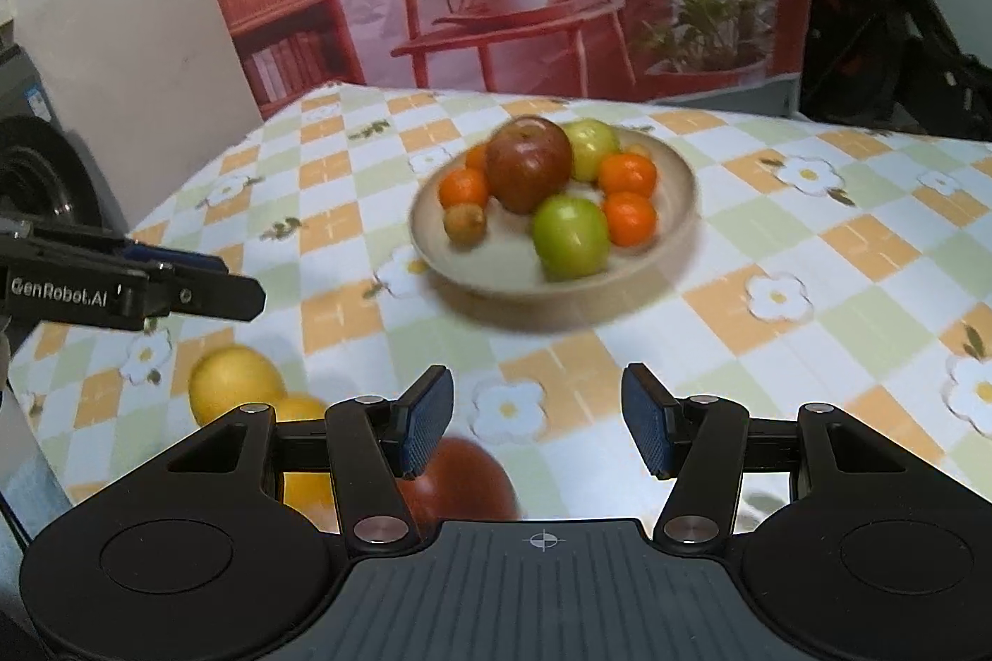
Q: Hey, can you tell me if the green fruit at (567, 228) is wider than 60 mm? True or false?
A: False.
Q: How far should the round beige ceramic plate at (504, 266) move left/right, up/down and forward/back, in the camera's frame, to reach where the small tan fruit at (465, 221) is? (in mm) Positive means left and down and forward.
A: [27, -29, 9]
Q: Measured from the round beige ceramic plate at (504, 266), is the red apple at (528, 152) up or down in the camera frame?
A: up
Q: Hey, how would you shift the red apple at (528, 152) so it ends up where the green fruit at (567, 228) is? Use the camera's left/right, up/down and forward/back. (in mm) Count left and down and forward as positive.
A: [-23, 51, -42]
